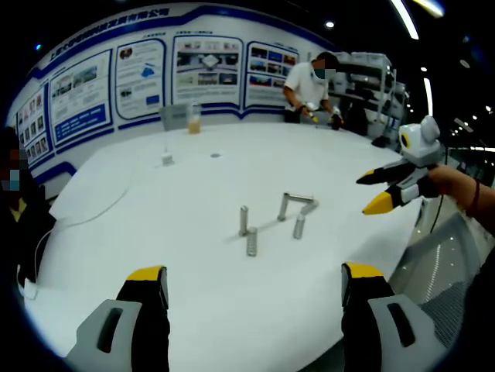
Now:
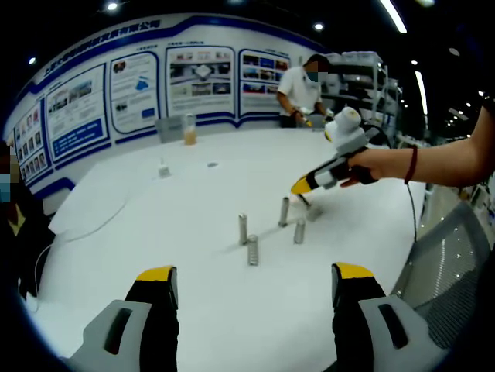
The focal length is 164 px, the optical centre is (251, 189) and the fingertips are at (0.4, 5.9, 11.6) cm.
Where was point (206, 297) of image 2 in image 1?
[204, 286]
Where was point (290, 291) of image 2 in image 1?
[286, 283]
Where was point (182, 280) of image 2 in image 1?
[179, 270]
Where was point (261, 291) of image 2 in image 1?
[259, 282]
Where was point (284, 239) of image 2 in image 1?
[282, 233]
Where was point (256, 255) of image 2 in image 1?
[255, 246]
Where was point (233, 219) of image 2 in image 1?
[234, 211]
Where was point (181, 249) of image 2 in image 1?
[181, 239]
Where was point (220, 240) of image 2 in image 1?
[220, 231]
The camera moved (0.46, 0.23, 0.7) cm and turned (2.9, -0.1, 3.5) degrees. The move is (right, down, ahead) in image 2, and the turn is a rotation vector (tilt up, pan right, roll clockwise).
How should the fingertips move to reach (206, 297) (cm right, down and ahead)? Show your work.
In image 1: (204, 286)
Lens distortion: too large to triangulate
Depth ≈ 17.3 cm
Right of the camera ≈ -5.8 cm
Down from the camera ≈ 14.0 cm
Offset = (right, down, depth) − fingertips = (-5.8, 14.0, 17.3) − (0.4, 5.9, 11.6) = (-6.2, 8.1, 5.7) cm
Is that point where the fingertips would close? no
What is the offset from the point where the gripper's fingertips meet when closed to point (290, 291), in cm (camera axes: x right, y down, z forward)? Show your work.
In image 1: (286, 283)
Lens distortion: too large to triangulate
Depth ≈ 18.3 cm
Right of the camera ≈ 5.2 cm
Down from the camera ≈ 13.5 cm
Offset = (right, down, depth) − fingertips = (5.2, 13.5, 18.3) − (0.4, 5.9, 11.6) = (4.8, 7.6, 6.7) cm
Is that point where the fingertips would close? no
